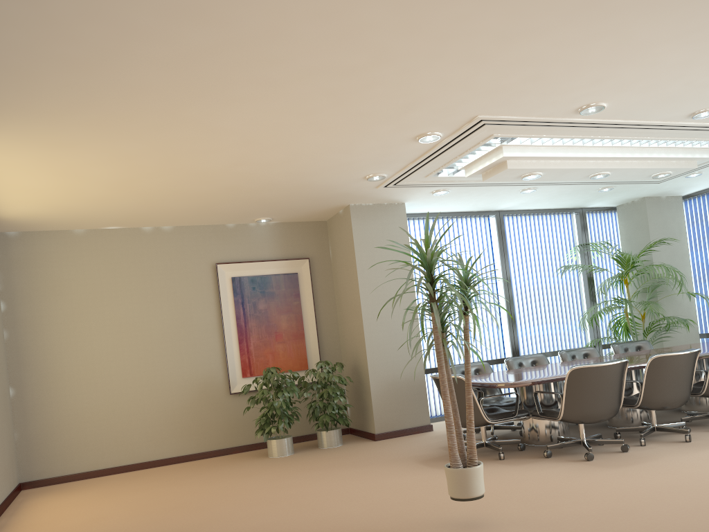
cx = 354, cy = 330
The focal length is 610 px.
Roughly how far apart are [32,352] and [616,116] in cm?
680

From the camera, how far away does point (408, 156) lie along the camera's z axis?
605 centimetres

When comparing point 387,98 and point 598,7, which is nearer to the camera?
point 598,7

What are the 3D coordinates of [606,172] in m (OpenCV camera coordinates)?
(2.82, -1.78, 6.85)

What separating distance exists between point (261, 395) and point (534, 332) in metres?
4.71

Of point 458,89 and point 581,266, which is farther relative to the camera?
point 581,266

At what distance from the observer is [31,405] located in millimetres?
7223

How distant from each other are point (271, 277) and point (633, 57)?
5215 mm

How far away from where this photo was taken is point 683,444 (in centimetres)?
564

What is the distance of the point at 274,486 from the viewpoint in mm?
5813

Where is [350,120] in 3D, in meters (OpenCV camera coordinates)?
(-0.03, -1.68, 4.87)

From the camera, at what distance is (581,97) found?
16.2 feet

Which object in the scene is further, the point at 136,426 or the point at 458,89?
the point at 136,426

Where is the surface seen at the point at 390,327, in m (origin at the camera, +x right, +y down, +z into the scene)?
(0.47, -0.04, 7.93)

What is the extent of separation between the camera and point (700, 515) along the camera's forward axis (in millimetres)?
3705

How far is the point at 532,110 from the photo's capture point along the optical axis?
5.12 metres

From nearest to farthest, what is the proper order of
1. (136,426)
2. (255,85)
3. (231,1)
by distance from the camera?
(231,1)
(255,85)
(136,426)

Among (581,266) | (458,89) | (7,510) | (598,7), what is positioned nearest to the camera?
(598,7)

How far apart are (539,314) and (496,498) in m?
5.70

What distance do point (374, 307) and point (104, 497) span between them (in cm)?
381

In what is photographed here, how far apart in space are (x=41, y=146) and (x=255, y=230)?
3779mm

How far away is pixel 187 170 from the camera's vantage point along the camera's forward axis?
569 cm

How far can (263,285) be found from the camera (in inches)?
326
